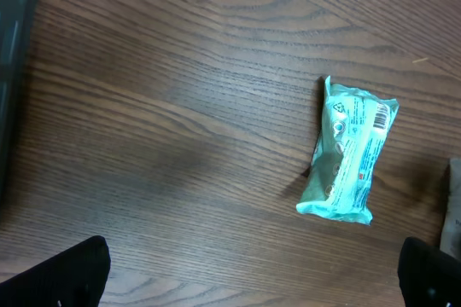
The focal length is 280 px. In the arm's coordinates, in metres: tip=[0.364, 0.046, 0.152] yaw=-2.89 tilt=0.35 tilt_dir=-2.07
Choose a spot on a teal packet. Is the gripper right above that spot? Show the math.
Teal packet: pixel (359, 114)
Going straight down, the gripper lands at: (205, 156)
Offset right in the image ~ 0.130 m
Offset up in the image ~ 0.038 m
Image right, in the arm's axes = (cos(yaw), sin(yaw)) = (cos(-2.89), sin(-2.89)) = (-0.969, -0.249)
Image up, in the arm's axes = (-sin(yaw), cos(yaw)) = (0.249, -0.969)
Move = offset right * image right + offset up * image up = 0.130 * (-0.969, -0.249) + 0.038 * (0.249, -0.969) = (-0.117, -0.069) m
New position = tip + move = (0.364, 0.046) + (-0.117, -0.069) = (0.247, -0.023) m
Distance to move = sqrt((-0.117)**2 + (-0.069)**2) = 0.136 m
Lined up (within 0.02 m)? 0.136 >= 0.02, so no
